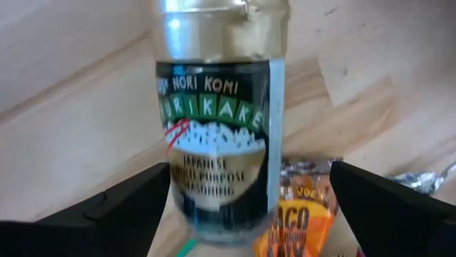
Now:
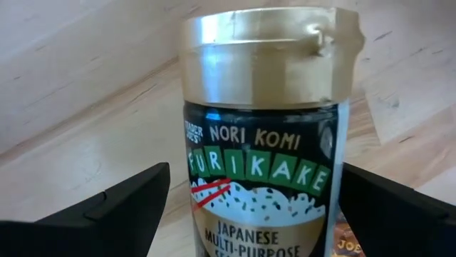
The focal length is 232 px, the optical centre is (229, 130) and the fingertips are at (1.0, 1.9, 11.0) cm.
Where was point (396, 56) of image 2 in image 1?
[342, 29]
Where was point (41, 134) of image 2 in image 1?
[37, 96]
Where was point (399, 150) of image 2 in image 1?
[349, 112]
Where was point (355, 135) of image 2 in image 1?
[310, 97]
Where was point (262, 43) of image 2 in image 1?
[205, 11]
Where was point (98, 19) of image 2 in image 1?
out of view
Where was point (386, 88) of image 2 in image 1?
[336, 57]
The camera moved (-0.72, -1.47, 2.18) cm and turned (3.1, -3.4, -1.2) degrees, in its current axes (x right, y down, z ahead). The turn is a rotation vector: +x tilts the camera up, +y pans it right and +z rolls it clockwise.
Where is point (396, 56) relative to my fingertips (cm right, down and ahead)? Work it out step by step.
Same point in image 1: (342, 29)
Lens distortion: small
Corrected for the turn = (342, 29) rotated by (-3.1, 3.4, 1.2) degrees = (359, 43)
Disparity in x = 359 − 396 = -37 px
Pixels from centre = 359 − 229 = 130 px
Depth = (focal length × move right − pixels from centre × move ahead) ÷ disparity = (232 × (-0.72) − 130 × 2.18) ÷ (-37) = (-167.04 − 283.4) ÷ (-37) = -450.44 ÷ (-37) = 12.2 cm
Right of the camera = (x − centre x) × depth ÷ focal length = (396 − 229) × 12.2 ÷ 232 = 8.8 cm
Down from the camera = (y − centre y) × depth ÷ focal length = (56 − 130) × 12.2 ÷ 232 = -3.9 cm
From the fingertips = (right, down, depth) − fingertips = (8.8, -3.9, 12.2) − (1.0, 1.9, 11.0) = (7.8, -5.8, 1.2) cm
Between the fingers? no
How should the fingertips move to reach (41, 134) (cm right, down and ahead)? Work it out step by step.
Same point in image 1: (37, 96)
Lens distortion: small
Corrected for the turn = (37, 96) rotated by (-3.1, 3.4, 1.2) degrees = (61, 106)
Disparity in y = 106 − 134 = -28 px
Pixels from centre = 106 − 130 = -24 px
Depth = (focal length × move down − pixels from centre × move ahead) ÷ disparity = (232 × (-1.47) − (-24) × 2.18) ÷ (-28) = (-341.04 − (-52.32)) ÷ (-28) = -288.72 ÷ (-28) = 10.3 cm
Right of the camera ≈ -8.5 cm
Down from the camera ≈ 0.2 cm
From the fingertips = (right, down, depth) − fingertips = (-8.5, 0.2, 10.3) − (1.0, 1.9, 11.0) = (-9.5, -1.7, -0.7) cm
Between the fingers? no
